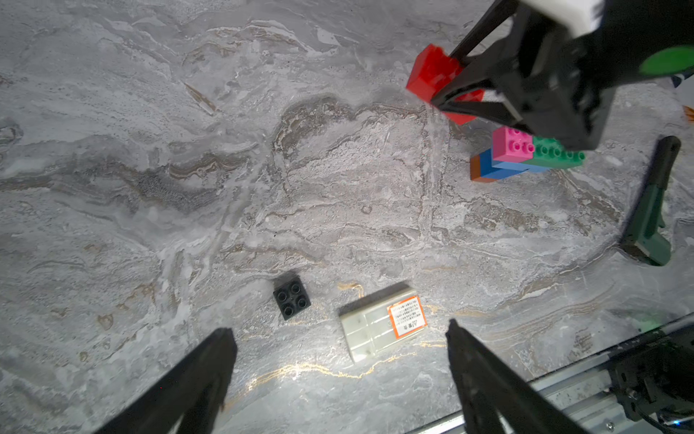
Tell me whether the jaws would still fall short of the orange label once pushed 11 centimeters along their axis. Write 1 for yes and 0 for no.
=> 1
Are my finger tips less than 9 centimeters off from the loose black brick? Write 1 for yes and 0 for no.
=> 0
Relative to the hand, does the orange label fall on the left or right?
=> Right
